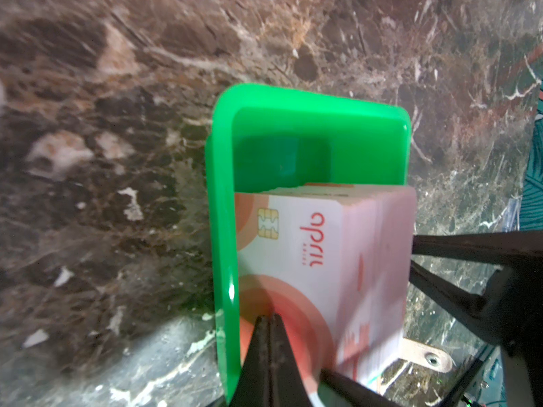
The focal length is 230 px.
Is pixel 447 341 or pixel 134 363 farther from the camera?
pixel 447 341

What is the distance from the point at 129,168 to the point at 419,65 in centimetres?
21.1

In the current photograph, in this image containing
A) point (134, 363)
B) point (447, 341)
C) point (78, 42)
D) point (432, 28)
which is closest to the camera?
point (78, 42)

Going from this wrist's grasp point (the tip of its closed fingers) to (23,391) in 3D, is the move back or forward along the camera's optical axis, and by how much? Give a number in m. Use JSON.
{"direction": "back", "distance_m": 0.019}

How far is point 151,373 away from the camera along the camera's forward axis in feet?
0.327

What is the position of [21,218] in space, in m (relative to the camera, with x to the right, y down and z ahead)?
(-0.079, 0.004, 0.070)

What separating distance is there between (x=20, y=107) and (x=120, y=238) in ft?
0.156

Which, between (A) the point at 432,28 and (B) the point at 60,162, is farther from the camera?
(A) the point at 432,28

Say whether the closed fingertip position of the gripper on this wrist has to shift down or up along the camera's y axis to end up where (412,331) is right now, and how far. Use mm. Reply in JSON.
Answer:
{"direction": "down", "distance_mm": 75}

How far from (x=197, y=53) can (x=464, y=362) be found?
495 millimetres

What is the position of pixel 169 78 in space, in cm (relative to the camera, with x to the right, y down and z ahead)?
(-3.9, -4.5, 8.6)

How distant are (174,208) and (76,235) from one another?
3.3cm

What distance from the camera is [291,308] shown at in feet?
0.278

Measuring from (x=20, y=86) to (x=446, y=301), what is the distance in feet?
0.651

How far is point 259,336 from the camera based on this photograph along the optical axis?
8.0cm

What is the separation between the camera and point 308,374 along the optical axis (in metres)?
0.087

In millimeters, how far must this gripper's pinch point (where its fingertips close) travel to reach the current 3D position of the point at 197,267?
39

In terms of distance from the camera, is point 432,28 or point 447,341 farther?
point 447,341

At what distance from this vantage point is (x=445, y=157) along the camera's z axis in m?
0.223

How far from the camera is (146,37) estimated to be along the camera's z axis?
0.080 metres

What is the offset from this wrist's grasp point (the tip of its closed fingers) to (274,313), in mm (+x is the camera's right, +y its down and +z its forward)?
(2, -8, -8)

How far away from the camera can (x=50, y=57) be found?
6.8cm

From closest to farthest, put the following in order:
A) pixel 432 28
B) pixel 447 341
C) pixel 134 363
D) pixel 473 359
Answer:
pixel 134 363 < pixel 432 28 < pixel 447 341 < pixel 473 359

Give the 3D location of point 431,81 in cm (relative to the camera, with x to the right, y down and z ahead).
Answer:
(13.3, -9.5, 18.9)

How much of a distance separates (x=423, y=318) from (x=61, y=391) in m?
0.295

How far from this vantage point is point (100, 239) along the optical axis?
83mm

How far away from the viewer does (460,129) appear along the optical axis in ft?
0.757
